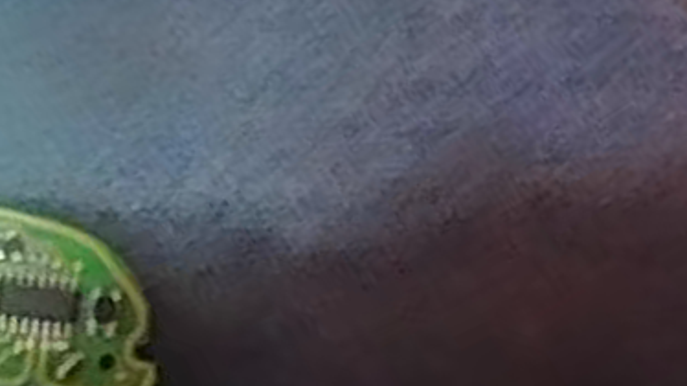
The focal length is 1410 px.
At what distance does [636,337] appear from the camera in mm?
209

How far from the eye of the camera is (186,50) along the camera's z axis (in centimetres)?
18.4

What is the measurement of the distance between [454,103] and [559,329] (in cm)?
3.6

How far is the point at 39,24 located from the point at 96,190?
23 mm

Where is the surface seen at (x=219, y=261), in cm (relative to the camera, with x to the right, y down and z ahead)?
(-1.6, 0.9, 18.1)

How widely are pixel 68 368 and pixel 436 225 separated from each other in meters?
0.06

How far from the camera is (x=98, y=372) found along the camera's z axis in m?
0.17

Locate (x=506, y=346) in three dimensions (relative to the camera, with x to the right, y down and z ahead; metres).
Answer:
(0.023, 0.021, 0.199)

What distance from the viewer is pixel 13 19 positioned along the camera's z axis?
17.8 cm

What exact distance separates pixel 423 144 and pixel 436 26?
0.02m

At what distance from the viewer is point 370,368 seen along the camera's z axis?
19.1cm

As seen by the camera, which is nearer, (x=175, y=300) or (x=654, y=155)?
(x=175, y=300)

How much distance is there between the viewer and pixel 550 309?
7.92 inches

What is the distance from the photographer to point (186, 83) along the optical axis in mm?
182

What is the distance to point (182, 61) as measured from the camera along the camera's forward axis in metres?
0.18

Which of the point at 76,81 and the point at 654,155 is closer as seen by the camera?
the point at 76,81

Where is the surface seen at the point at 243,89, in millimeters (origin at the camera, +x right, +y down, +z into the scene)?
(-13, -14, 184)

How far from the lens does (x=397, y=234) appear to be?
189mm

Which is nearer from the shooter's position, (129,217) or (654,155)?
(129,217)

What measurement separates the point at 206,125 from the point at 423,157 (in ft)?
0.10

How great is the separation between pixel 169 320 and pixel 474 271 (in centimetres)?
4.3
